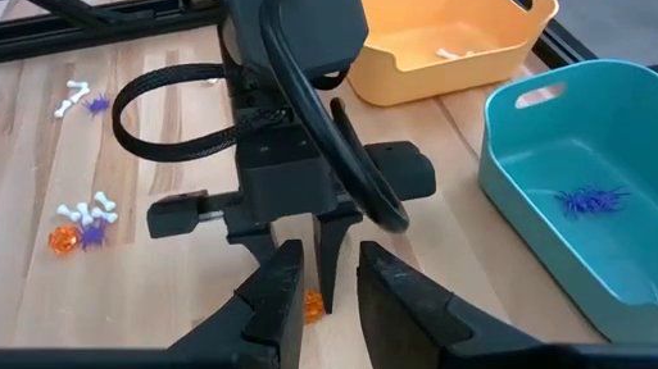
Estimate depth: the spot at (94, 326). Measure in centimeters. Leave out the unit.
28.8
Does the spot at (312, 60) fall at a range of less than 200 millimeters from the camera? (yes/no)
yes
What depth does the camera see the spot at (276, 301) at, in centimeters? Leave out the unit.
7.0
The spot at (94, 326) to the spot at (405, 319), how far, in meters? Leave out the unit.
0.294
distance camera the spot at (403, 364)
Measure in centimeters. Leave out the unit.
7.5
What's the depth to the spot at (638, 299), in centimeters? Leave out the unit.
29.9
